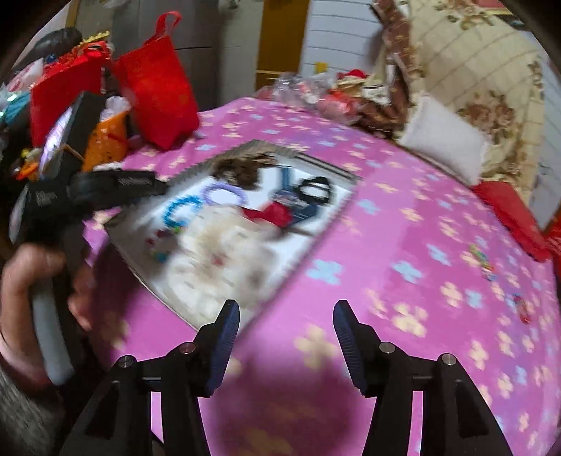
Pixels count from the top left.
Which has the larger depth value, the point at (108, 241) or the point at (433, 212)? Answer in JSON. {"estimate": "point at (433, 212)"}
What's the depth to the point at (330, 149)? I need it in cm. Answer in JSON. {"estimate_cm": 51.4}
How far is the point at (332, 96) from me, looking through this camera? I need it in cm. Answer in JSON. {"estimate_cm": 85.2}
